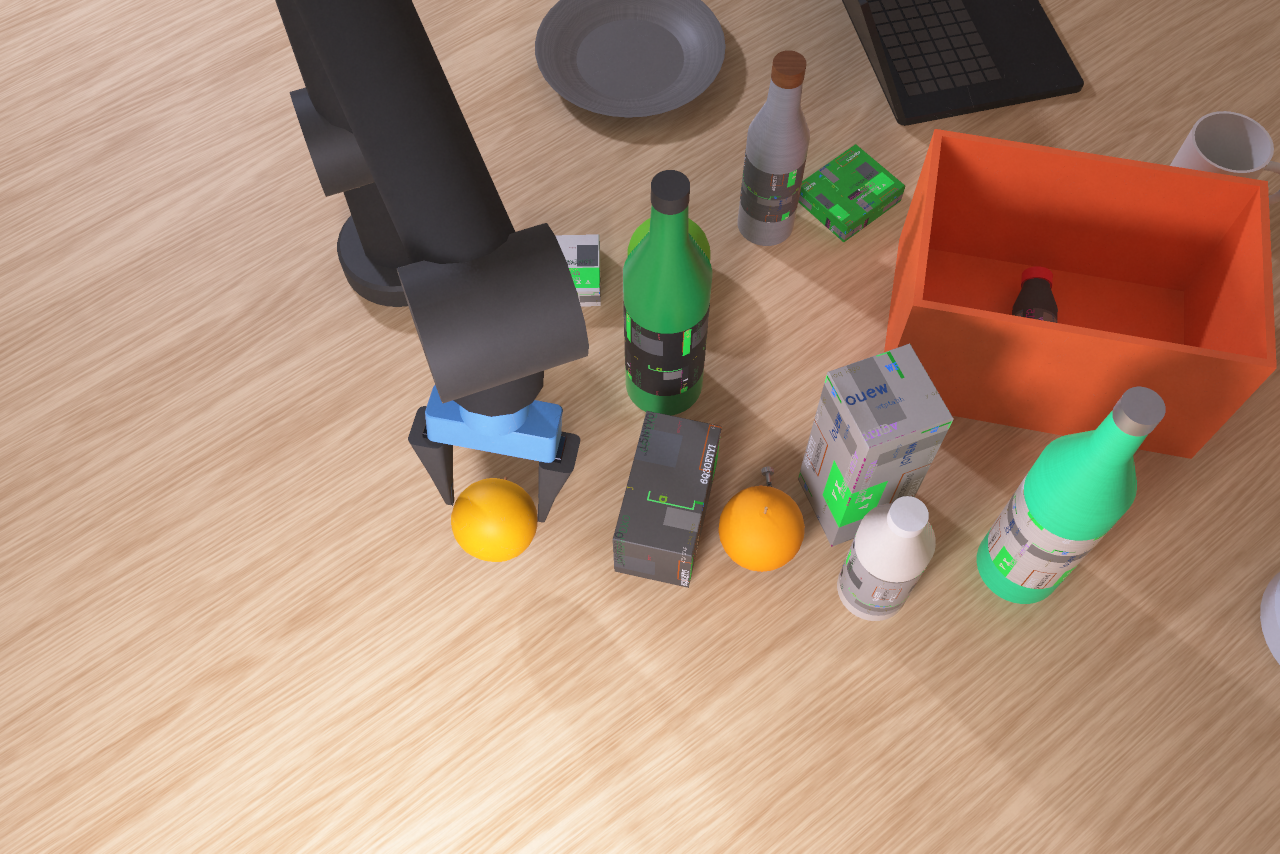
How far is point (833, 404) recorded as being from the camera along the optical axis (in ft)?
3.098

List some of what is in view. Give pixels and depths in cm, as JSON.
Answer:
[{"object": "box", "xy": [666, 499], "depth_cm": 101.5}, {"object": "bottle", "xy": [775, 156], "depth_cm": 111.3}]

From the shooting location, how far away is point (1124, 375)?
1.023 m

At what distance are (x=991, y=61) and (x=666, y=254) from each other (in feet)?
2.019

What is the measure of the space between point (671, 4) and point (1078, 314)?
0.590 meters

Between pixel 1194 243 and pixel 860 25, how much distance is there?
0.412 meters

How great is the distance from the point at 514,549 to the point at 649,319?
0.738 feet

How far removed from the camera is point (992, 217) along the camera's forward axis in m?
1.168

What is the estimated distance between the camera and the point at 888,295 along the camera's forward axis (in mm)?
1207

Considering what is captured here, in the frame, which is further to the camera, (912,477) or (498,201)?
(912,477)

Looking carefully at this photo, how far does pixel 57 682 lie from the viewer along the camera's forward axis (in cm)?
102.1

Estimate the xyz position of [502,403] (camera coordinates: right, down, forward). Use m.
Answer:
(-0.095, -0.016, 0.815)

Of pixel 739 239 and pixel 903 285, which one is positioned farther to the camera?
pixel 739 239

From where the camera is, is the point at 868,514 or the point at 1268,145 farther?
the point at 1268,145

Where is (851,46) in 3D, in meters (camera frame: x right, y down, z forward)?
(0.247, -0.443, 1.369)

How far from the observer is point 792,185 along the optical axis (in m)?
1.157

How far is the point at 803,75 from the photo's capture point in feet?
3.440

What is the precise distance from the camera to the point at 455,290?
0.741 m
